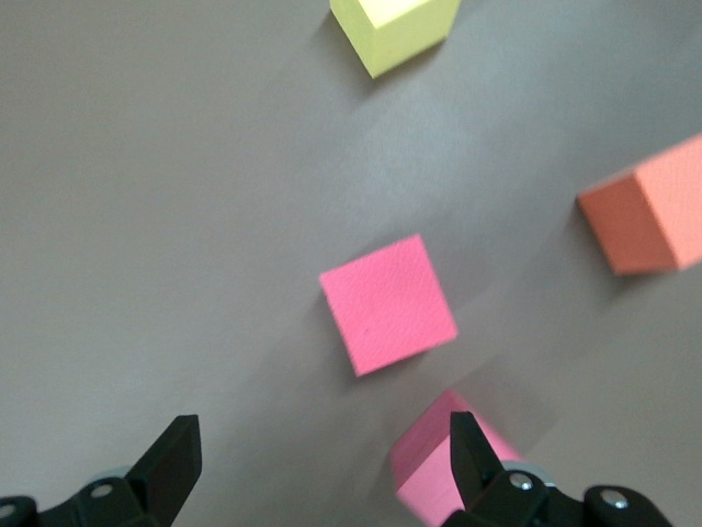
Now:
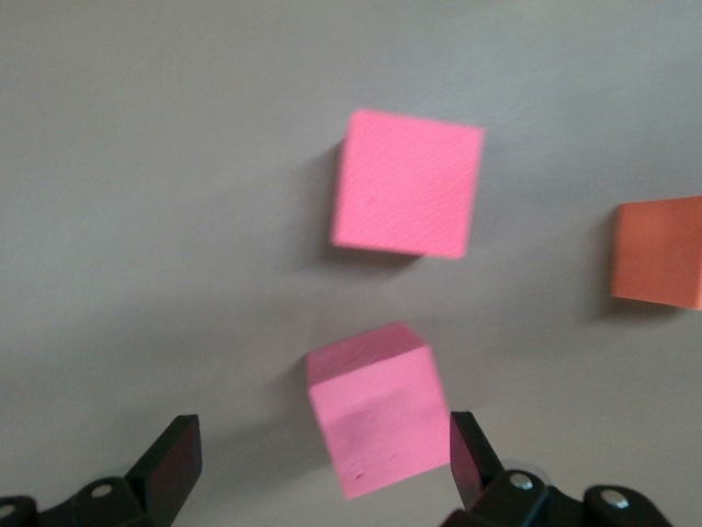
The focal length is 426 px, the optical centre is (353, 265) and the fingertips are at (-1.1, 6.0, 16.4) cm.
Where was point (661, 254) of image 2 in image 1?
[629, 227]
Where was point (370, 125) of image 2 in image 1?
[335, 280]
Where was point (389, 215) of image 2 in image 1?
[386, 334]
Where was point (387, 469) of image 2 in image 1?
out of view
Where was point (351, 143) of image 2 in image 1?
[330, 299]
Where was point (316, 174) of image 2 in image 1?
[322, 313]
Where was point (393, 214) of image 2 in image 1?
[388, 332]
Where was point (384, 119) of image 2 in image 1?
[343, 269]
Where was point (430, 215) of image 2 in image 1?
[416, 317]
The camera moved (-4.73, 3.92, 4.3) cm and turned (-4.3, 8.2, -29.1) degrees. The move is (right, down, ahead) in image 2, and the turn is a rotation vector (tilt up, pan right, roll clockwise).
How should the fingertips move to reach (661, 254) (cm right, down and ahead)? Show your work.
In image 1: (629, 227)
Lens distortion: small
Without the rotation = (629, 227) rotated by (4.3, -8.2, 29.1) degrees = (544, 314)
Disparity in x = 544 - 661 = -117 px
Pixels from centre = 544 - 353 = 191 px
Depth = (focal length · move right - pixels from centre · move ahead) / disparity = (426 · (-4.73) - 191 · 4.3) / (-117) = (-2014.98 - 821.3) / (-117) = -2836.28 / (-117) = 24.2 cm
Right of the camera ≈ 17.7 cm
Down from the camera ≈ -0.6 cm
Offset = (right, down, depth) - fingertips = (17.7, -0.6, 24.2) - (-1.1, 6.0, 16.4) = (18.8, -6.6, 7.8) cm
Is that point where the fingertips would close? no
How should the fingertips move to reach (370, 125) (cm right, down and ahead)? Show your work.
In image 1: (335, 280)
Lens distortion: small
Without the rotation = (335, 280) rotated by (4.3, -8.2, 29.1) degrees = (279, 223)
Disparity in y = 223 - 125 = 98 px
Pixels from centre = 223 - 265 = -42 px
Depth = (focal length · move down - pixels from centre · move ahead) / disparity = (426 · 3.92 - (-42) · 4.3) / 98 = (1669.92 - (-180.6)) / 98 = 1850.52 / 98 = 18.9 cm
Right of the camera = (x - centre x) · depth / focal length = (370 - 353) · 18.9 / 426 = 0.8 cm
Down from the camera = (y - centre y) · depth / focal length = (125 - 265) · 18.9 / 426 = -6.2 cm
Offset = (right, down, depth) - fingertips = (0.8, -6.2, 18.9) - (-1.1, 6.0, 16.4) = (1.9, -12.2, 2.5) cm
Is that point where the fingertips would close? no
